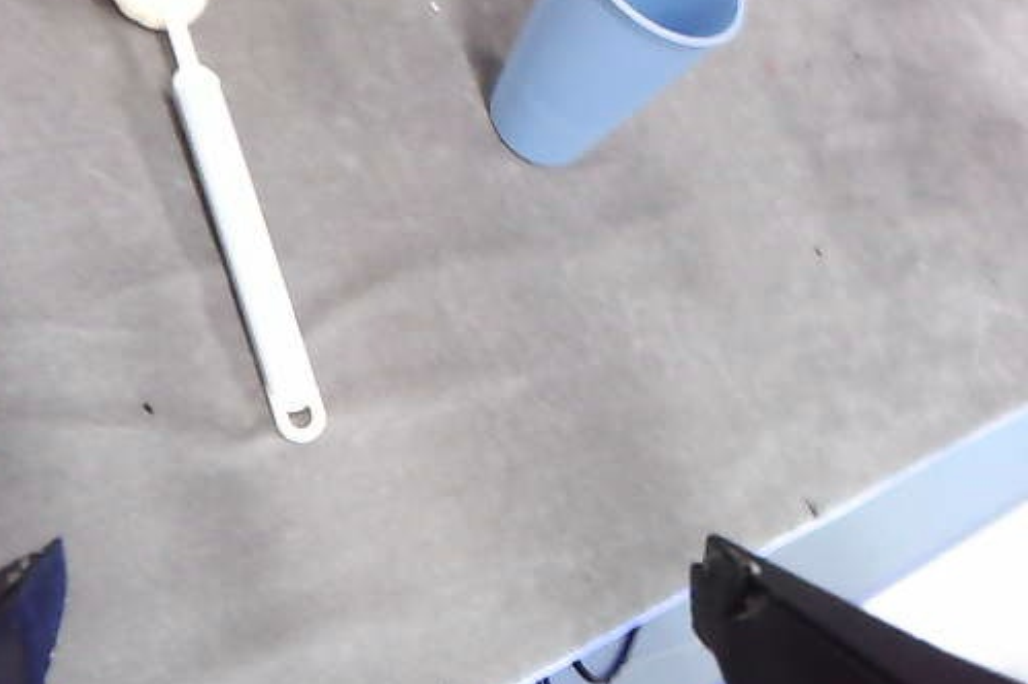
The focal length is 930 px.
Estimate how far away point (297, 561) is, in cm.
34.7
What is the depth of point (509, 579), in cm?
37.7
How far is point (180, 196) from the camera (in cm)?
39.1
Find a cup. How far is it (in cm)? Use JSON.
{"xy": [577, 62], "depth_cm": 41.7}
